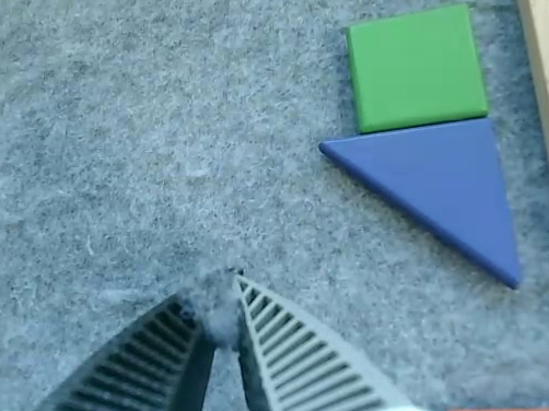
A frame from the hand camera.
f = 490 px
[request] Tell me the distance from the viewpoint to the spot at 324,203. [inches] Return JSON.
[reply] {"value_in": 5.9}
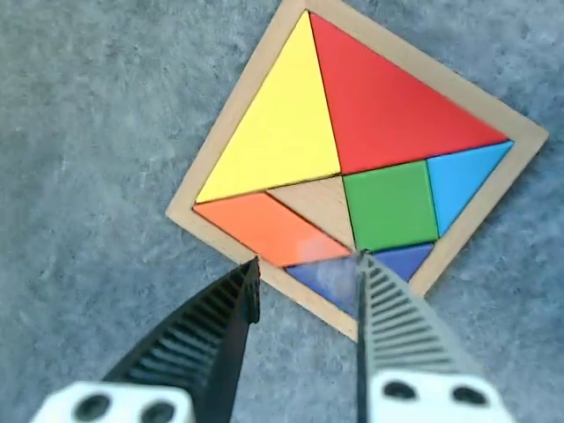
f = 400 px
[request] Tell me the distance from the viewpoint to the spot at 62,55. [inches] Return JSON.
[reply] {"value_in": 7.5}
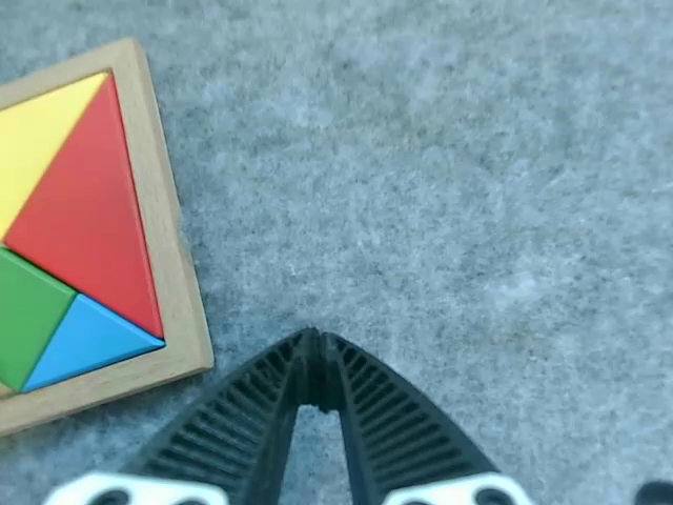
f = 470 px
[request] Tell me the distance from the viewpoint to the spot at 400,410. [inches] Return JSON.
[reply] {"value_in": 3.8}
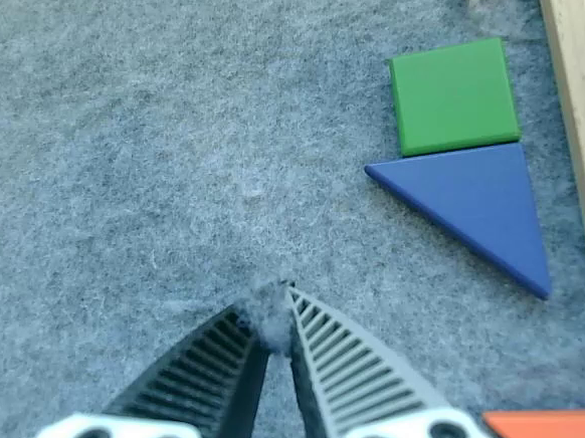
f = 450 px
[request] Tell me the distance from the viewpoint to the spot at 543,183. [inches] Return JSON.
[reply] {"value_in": 5.4}
